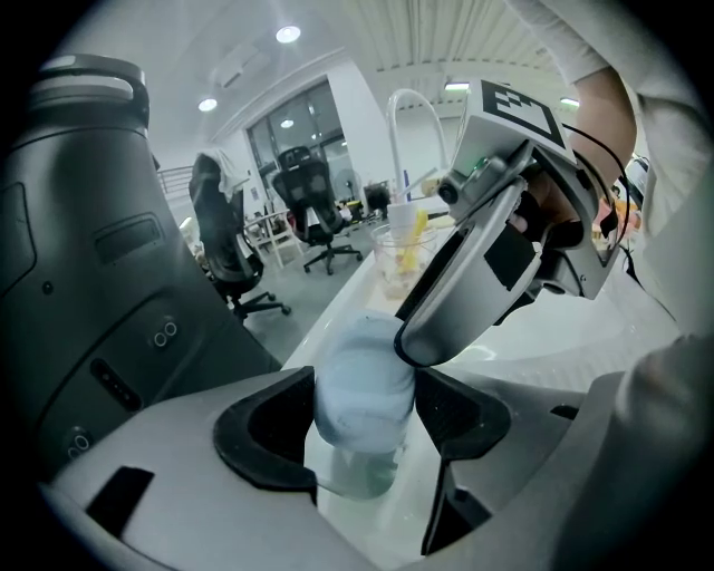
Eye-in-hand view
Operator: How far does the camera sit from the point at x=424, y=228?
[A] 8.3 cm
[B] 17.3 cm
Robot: B
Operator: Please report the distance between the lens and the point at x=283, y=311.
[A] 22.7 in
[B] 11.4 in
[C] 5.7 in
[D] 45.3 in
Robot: D
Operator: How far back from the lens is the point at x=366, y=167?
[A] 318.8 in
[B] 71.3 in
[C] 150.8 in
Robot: C
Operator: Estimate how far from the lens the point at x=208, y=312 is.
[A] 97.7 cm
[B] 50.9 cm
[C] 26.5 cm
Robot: C
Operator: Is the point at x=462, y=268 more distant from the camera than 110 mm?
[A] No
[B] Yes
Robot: A
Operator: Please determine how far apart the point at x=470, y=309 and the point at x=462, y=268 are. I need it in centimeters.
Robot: 1.7 cm
